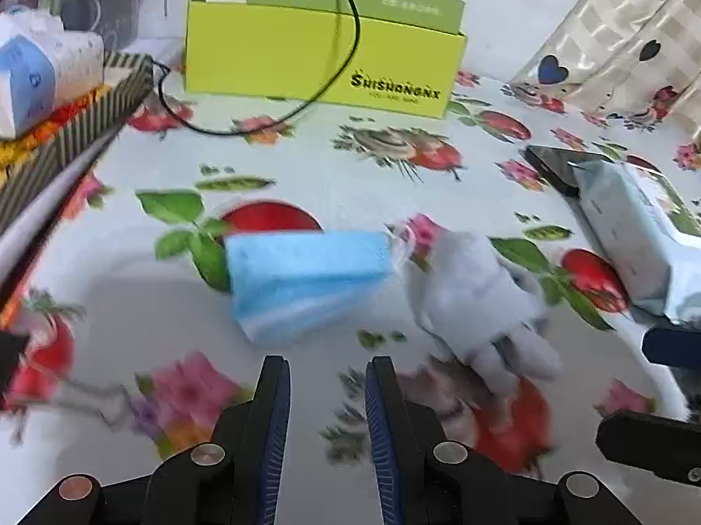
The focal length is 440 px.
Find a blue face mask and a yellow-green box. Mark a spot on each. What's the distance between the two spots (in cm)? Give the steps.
Blue face mask: pixel (292, 280), depth ≈ 21.0 cm
Yellow-green box: pixel (245, 49), depth ≈ 37.2 cm
Offset in the image plane ≈ 21.4 cm
Depth offset = 37.2 - 21.0 = 16.2 cm
Total distance = sqrt(offset in the image plane^2 + depth offset^2) = sqrt(21.4^2 + 16.2^2) = 26.8 cm
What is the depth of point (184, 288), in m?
0.227
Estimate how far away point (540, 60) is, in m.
0.534
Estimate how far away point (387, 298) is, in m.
0.245
